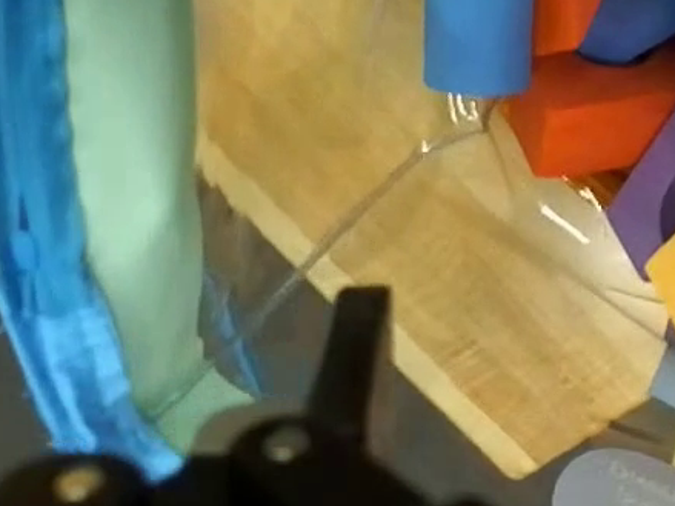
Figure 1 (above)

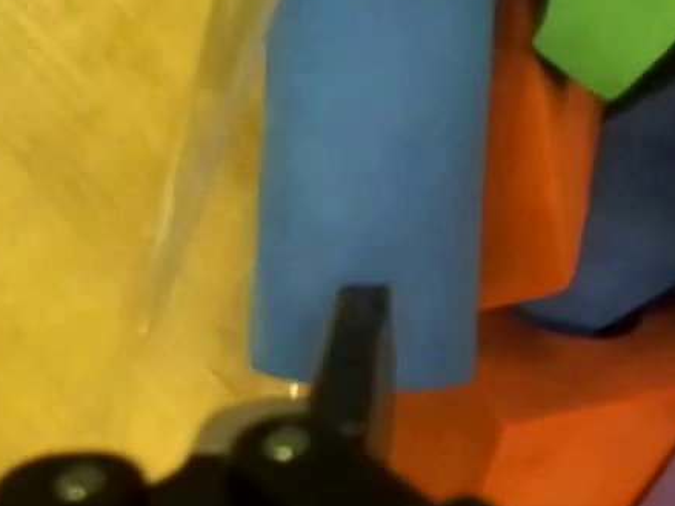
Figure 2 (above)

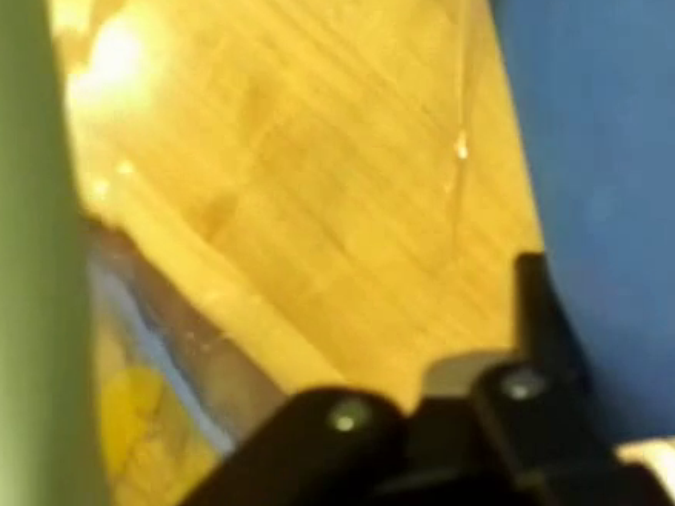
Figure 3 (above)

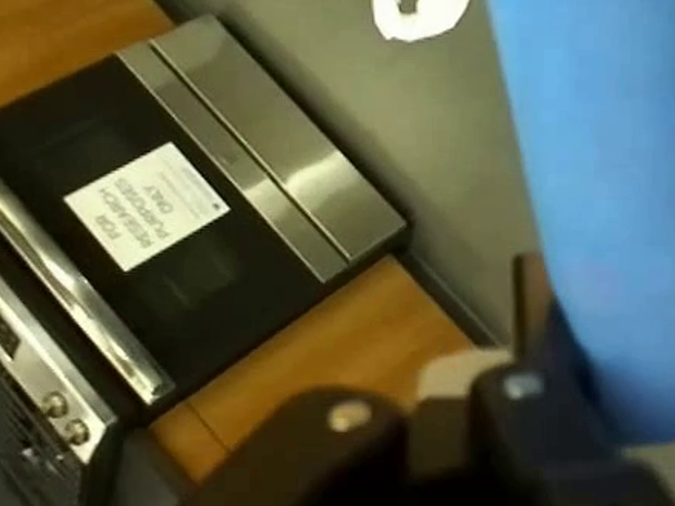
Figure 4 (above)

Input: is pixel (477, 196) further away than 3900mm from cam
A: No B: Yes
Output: A: No
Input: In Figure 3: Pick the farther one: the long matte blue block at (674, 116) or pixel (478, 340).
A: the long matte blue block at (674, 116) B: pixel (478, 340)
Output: B: pixel (478, 340)
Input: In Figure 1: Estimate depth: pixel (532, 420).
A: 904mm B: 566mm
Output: B: 566mm
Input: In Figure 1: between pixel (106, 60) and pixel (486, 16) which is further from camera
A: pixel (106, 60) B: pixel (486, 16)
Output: B: pixel (486, 16)
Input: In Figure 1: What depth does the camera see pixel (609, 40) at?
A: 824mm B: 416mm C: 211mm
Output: B: 416mm
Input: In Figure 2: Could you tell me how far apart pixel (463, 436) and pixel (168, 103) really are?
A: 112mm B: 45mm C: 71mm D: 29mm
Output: A: 112mm
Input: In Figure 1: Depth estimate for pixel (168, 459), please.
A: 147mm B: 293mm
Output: B: 293mm
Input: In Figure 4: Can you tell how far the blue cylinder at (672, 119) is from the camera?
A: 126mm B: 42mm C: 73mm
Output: A: 126mm
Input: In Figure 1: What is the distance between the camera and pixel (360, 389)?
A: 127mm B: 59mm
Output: A: 127mm
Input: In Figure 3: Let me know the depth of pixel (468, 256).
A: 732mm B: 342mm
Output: B: 342mm
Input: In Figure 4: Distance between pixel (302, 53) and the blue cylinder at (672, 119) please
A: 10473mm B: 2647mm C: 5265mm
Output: B: 2647mm
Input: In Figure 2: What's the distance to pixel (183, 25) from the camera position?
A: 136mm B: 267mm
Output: B: 267mm
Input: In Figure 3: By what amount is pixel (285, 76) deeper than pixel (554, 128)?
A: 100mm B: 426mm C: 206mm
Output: C: 206mm
